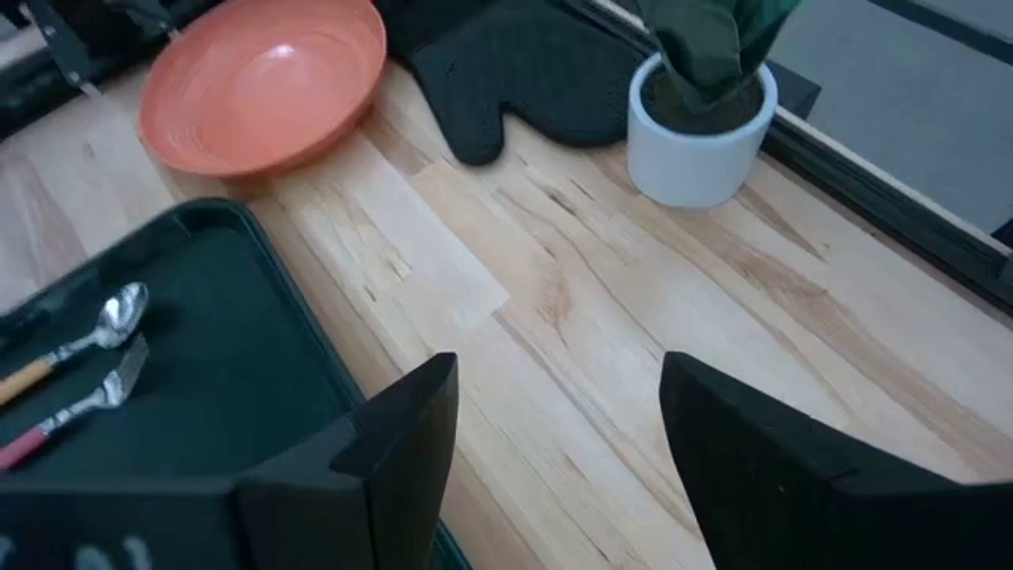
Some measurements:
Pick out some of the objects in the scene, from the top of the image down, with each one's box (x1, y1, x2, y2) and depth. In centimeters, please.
- orange plate: [139, 0, 386, 177], 52.9 cm
- green plant: [638, 0, 801, 112], 27.3 cm
- black oven mitt: [378, 0, 643, 165], 46.8 cm
- white plant pot: [627, 54, 777, 209], 36.1 cm
- dark green tray: [0, 200, 364, 484], 38.9 cm
- metal spoon: [0, 282, 149, 405], 40.5 cm
- metal fork: [0, 334, 149, 469], 39.1 cm

